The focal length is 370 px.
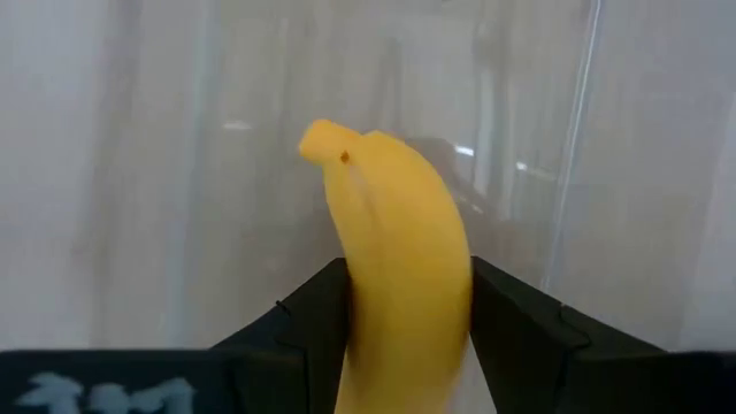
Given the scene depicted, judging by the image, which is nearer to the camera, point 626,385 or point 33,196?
point 626,385

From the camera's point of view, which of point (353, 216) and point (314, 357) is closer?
point (314, 357)

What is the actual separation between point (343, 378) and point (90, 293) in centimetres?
8.2

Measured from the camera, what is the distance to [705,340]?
114mm

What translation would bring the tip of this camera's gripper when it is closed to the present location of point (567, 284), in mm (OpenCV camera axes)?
(49, 4, 3)

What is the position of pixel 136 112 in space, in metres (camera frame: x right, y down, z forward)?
(-0.067, -0.028, 0.106)

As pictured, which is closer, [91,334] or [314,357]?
[314,357]

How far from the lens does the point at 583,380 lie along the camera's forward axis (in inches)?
2.13

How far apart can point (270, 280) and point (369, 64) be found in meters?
0.069

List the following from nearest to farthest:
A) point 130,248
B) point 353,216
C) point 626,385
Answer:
1. point 626,385
2. point 353,216
3. point 130,248

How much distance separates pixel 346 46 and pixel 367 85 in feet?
0.039

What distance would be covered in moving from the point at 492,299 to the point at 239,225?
0.238ft

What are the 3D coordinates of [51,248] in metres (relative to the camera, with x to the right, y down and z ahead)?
(-0.096, 0.012, 0.111)

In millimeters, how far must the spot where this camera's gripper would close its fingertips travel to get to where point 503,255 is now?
30

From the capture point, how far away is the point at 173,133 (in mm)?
106

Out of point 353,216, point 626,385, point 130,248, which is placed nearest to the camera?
point 626,385

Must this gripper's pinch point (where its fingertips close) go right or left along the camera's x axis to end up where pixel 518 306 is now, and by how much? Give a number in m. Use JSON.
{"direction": "right", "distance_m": 0.018}

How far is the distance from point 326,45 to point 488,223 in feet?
0.226

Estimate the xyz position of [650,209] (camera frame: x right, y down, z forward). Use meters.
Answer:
(0.083, 0.000, 0.109)

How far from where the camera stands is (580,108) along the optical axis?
0.346 ft

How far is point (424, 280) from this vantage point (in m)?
0.087

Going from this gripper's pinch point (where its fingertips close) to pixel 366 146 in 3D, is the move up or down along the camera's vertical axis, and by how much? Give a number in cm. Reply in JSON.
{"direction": "up", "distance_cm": 3.4}

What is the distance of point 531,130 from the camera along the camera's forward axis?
0.349ft

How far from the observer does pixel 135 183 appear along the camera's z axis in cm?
10.8

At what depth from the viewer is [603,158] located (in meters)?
0.107

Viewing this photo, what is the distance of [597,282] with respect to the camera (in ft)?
0.368

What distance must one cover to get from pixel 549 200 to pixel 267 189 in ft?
0.270
